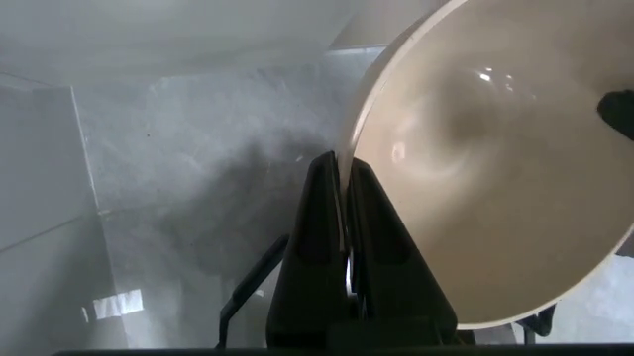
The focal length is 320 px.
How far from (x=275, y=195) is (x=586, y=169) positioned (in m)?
0.528

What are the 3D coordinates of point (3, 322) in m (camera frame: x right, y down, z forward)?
(-0.355, 0.159, 0.361)

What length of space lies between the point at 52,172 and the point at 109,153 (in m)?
0.096

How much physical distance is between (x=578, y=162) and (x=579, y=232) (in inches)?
1.28

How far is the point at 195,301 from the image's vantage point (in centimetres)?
65.1

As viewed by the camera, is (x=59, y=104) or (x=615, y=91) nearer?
(x=615, y=91)

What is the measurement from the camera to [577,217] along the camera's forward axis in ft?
0.479

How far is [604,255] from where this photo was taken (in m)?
0.134

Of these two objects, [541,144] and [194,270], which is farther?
[194,270]

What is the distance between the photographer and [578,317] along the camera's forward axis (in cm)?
79.0

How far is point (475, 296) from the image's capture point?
0.464ft

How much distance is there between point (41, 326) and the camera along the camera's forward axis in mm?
417

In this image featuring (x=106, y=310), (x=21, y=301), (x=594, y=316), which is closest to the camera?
(x=21, y=301)

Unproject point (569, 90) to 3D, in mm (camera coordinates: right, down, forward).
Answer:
(112, -41, 141)

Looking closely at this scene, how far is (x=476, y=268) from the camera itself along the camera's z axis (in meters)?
0.151

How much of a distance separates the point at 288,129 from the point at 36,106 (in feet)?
1.232

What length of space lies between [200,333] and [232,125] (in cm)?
44.0

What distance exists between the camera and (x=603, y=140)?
14.0 cm

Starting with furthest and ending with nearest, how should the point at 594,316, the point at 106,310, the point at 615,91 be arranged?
the point at 594,316
the point at 106,310
the point at 615,91

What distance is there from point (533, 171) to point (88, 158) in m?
0.638

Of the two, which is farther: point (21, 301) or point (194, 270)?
point (194, 270)

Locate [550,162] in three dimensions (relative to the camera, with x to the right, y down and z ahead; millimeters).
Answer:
(113, -10, 155)

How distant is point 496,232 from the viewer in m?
0.158
